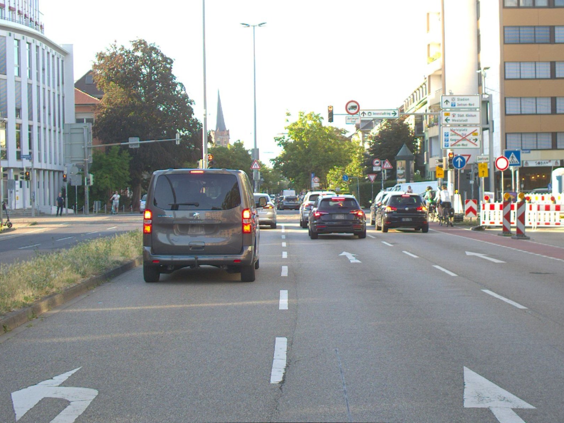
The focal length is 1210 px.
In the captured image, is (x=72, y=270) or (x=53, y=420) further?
(x=72, y=270)

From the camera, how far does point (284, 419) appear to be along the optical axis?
27.3 ft

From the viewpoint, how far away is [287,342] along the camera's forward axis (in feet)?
40.7

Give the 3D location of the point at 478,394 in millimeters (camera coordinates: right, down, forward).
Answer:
(1512, 1399, 9267)

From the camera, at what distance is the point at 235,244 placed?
19.2 metres

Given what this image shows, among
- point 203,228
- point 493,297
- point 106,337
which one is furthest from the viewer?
point 203,228

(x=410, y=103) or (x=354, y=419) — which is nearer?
(x=354, y=419)

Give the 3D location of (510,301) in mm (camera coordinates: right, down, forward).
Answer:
(3228, 1262, 16993)

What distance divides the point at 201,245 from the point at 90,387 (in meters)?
9.62

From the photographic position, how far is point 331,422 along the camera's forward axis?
8.16 metres

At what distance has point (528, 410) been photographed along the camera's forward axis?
8551mm

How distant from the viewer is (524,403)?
8.85m

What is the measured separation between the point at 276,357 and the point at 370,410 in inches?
111

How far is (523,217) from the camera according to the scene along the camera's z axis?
4109 centimetres

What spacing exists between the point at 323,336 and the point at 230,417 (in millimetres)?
4658

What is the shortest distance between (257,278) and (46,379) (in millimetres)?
9846

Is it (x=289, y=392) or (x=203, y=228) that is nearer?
(x=289, y=392)

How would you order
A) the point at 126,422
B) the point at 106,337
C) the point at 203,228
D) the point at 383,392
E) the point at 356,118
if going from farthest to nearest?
1. the point at 356,118
2. the point at 203,228
3. the point at 106,337
4. the point at 383,392
5. the point at 126,422

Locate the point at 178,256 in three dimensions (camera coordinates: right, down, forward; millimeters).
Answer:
(-1637, 714, 19191)

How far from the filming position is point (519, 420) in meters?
8.15

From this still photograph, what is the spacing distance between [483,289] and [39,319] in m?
7.73

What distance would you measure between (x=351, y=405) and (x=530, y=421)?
1382 mm

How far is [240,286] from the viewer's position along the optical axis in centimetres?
1970
